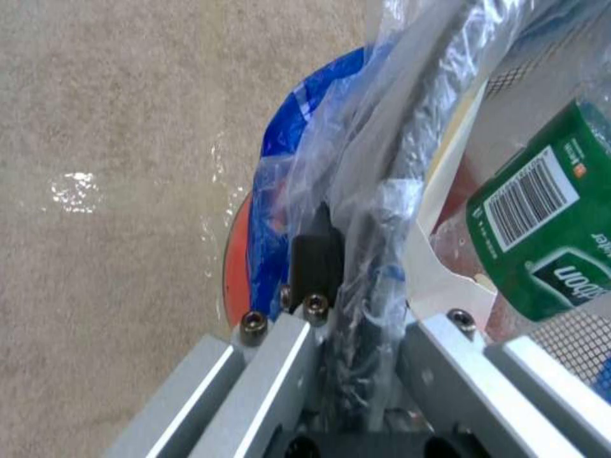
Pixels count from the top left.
<question>Determine whether the spot at [179, 27] is positioned at a distance of less than 97 cm from the camera.</question>
<answer>yes</answer>
<question>what depth is the spot at [35, 130] at
Answer in a sentence.</question>
<answer>The spot at [35, 130] sits about 40.8 cm away.</answer>
<question>What depth would a depth sensor at the camera report for the spot at [109, 413]? Answer in a sentence.</question>
<answer>I'd estimate 35.7 cm.</answer>
<question>Which one is farther, camera-wise: the spot at [116, 285] or the spot at [442, 413]? Tell me briefly.</question>
<answer>The spot at [116, 285], by depth.</answer>
